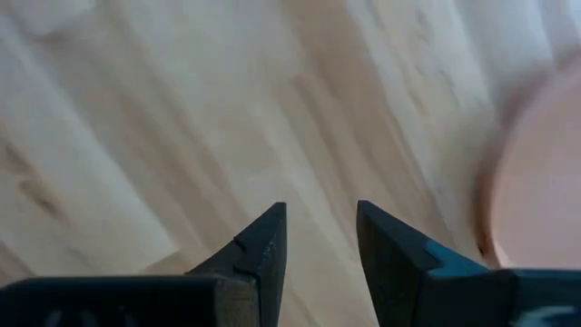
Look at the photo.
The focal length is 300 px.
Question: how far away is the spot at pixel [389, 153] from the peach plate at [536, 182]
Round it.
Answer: around 4 inches

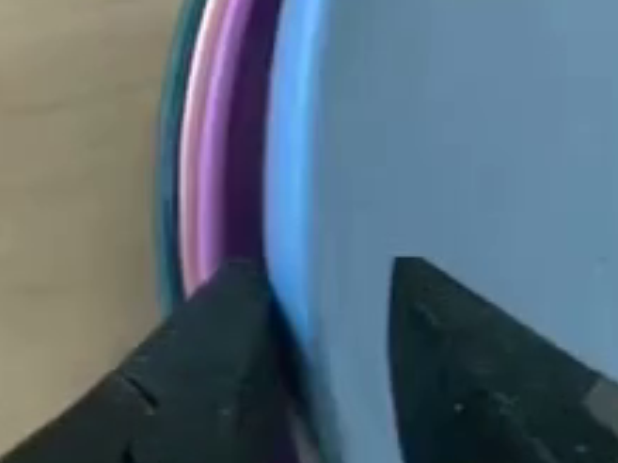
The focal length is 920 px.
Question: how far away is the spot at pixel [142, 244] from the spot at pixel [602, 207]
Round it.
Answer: around 3 inches

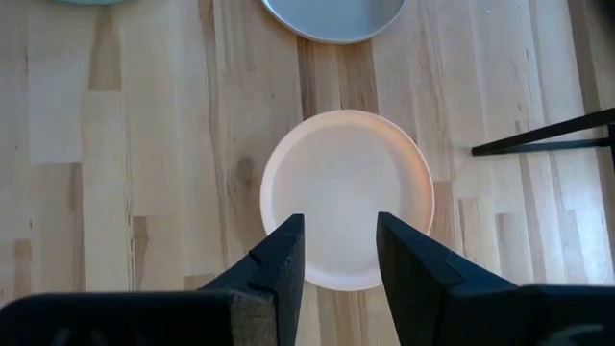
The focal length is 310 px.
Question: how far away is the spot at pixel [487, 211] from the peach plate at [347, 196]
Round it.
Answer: around 7 inches

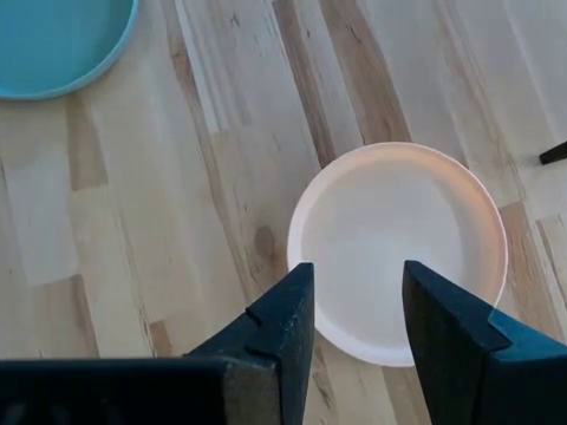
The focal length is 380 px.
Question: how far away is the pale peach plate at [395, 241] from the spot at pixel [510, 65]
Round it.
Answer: around 8 inches

